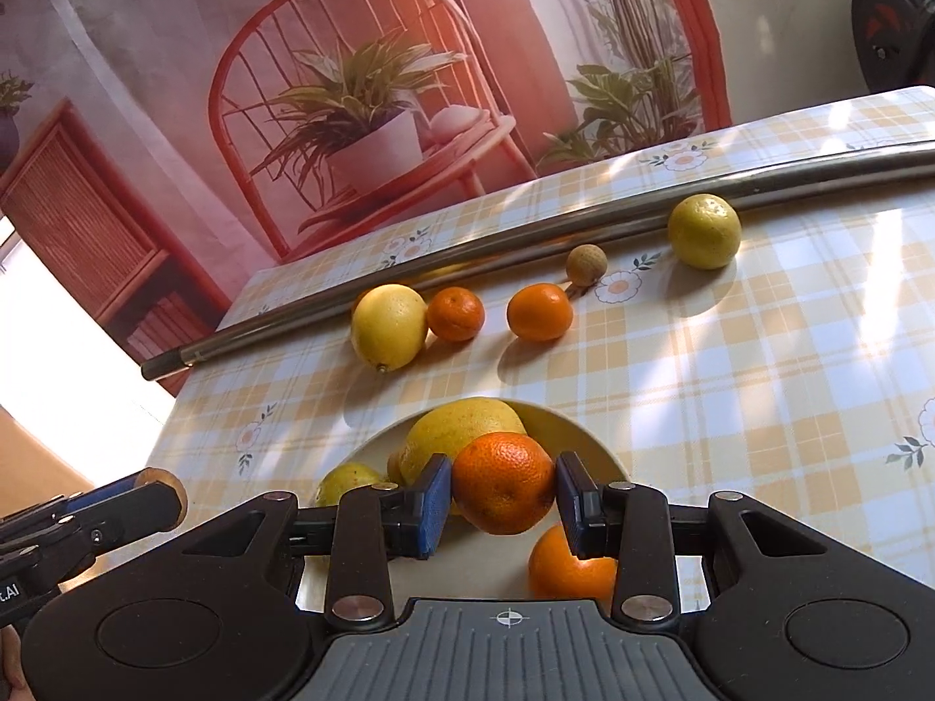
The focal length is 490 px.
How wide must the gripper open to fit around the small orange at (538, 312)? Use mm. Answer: 40 millimeters.
